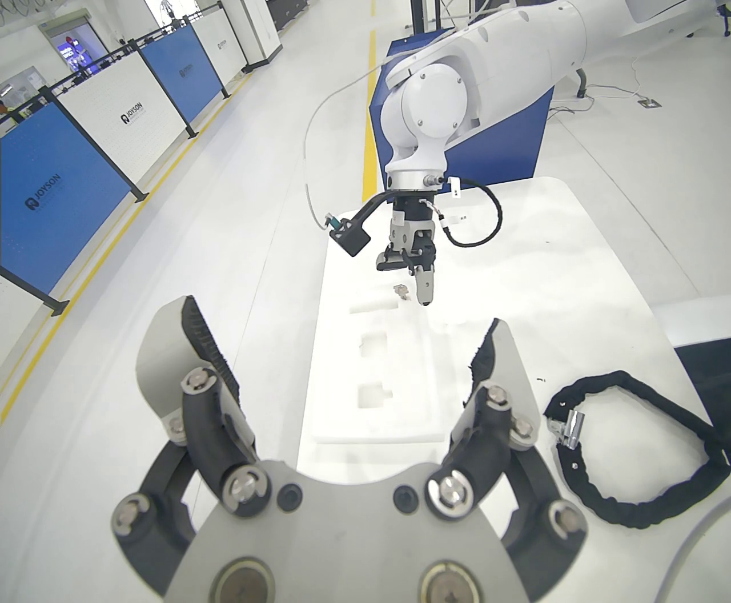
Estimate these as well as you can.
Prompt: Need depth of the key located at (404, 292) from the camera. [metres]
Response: 0.5 meters

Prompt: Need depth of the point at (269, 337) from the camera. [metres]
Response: 1.4 meters

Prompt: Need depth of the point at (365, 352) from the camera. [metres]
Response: 0.5 meters

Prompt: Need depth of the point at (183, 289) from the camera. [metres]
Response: 1.8 meters

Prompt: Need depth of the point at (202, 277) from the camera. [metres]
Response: 1.8 meters

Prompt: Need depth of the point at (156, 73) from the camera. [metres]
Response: 3.1 meters

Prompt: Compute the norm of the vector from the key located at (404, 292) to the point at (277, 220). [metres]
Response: 1.6 meters

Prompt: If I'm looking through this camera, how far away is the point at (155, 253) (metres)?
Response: 2.1 meters

